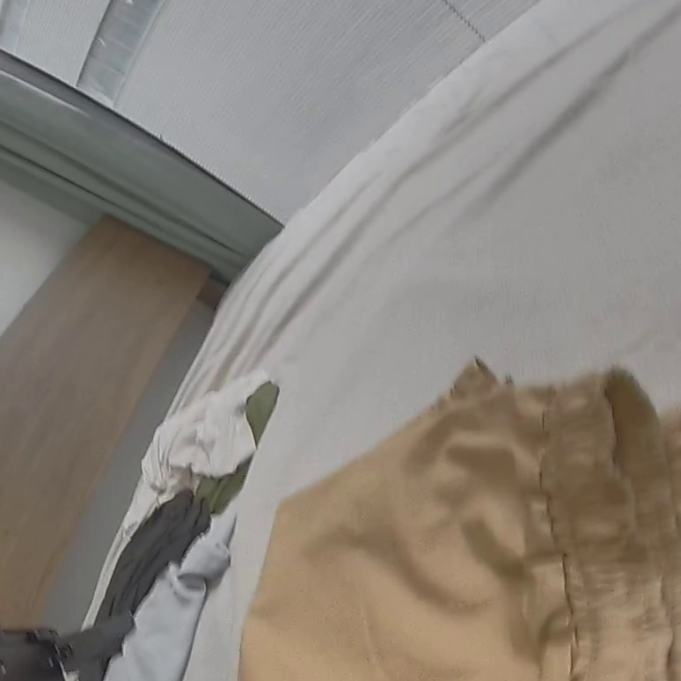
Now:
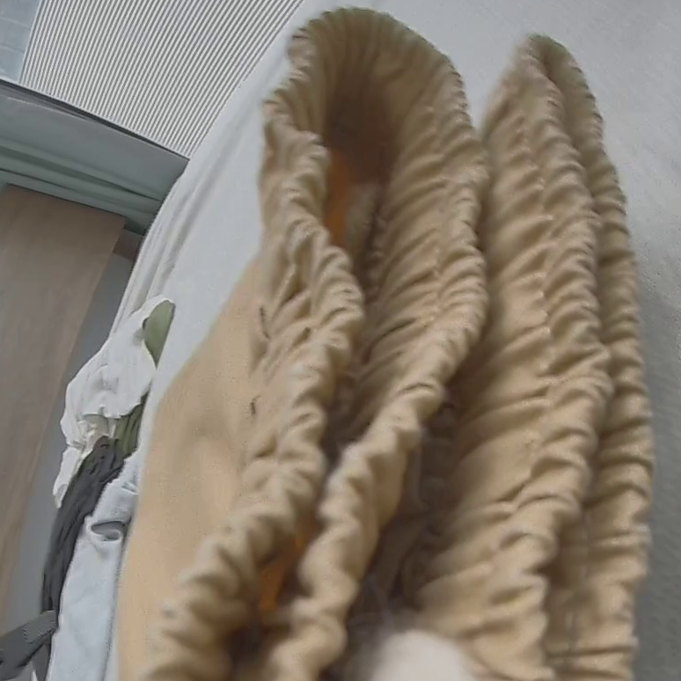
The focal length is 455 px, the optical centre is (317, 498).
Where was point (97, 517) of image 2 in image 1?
[184, 568]
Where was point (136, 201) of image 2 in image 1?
[225, 255]
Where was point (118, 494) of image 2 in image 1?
[209, 552]
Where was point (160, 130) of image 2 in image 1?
[256, 190]
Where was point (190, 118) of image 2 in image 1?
[286, 182]
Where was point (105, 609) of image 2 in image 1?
[180, 651]
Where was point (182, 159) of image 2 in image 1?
[276, 224]
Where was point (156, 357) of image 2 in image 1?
[257, 433]
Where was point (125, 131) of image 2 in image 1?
[225, 187]
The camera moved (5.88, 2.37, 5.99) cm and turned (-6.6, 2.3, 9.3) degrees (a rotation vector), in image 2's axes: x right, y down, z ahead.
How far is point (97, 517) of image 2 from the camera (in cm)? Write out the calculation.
Match in image 1: (184, 568)
Lens distortion: too large to triangulate
Estimated depth: about 39.7 cm
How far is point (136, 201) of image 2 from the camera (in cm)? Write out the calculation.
Match in image 1: (225, 255)
Lens distortion: too large to triangulate
Estimated depth: about 112.4 cm
